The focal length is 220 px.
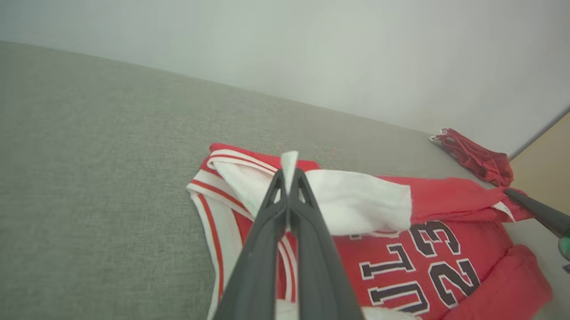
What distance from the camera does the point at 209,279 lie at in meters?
0.139

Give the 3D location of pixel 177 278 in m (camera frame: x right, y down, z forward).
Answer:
(-0.068, 0.068, 0.133)

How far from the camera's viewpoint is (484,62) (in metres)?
0.658

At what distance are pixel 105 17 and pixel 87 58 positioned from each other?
0.568 ft

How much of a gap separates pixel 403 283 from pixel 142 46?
581mm

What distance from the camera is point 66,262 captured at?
11.7 centimetres

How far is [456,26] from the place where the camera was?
0.559 m

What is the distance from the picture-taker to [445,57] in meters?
0.614

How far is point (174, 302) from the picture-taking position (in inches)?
4.91

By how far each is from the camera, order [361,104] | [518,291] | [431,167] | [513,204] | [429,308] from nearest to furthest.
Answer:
[429,308] < [518,291] < [513,204] < [431,167] < [361,104]

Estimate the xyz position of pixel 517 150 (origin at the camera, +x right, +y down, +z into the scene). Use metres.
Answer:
(1.242, -0.103, 1.101)

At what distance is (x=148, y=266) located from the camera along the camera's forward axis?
0.131 metres

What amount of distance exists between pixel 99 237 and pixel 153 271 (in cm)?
4.2

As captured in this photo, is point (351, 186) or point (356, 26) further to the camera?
point (356, 26)

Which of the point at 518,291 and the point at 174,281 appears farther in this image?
the point at 518,291

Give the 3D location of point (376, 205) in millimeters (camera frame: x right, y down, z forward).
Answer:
(65, 25, 154)

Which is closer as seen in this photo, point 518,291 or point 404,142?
point 518,291

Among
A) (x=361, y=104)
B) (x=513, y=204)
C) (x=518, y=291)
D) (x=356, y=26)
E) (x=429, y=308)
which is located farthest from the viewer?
(x=361, y=104)

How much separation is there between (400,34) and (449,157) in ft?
1.091

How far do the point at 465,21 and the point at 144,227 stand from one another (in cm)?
83.8

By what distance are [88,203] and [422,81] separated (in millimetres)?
812

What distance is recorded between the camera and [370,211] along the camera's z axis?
15.5 centimetres

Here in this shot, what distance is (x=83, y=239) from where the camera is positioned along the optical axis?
0.127 metres
